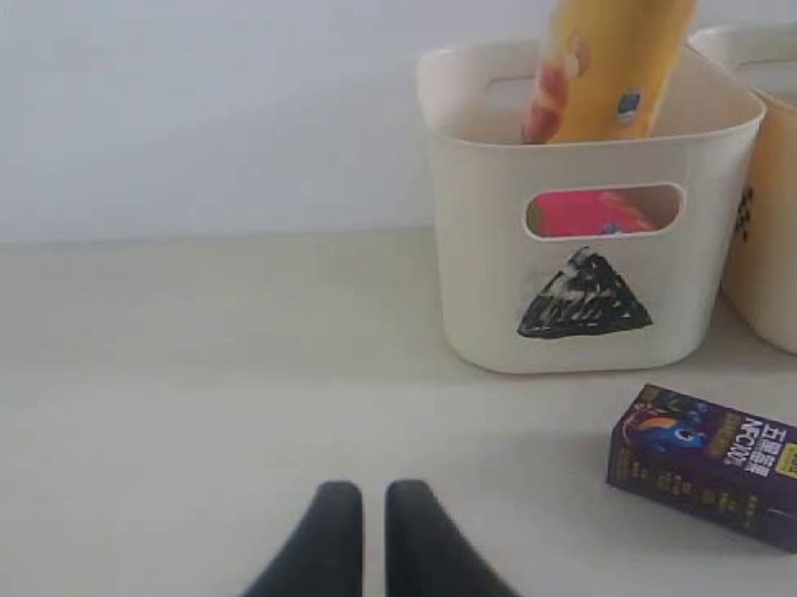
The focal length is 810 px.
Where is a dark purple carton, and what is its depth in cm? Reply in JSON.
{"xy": [722, 464], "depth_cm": 36.0}
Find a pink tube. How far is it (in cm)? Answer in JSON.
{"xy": [596, 212], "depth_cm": 45.7}
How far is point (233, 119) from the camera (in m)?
0.660
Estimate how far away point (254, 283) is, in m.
0.632
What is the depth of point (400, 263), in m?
0.644
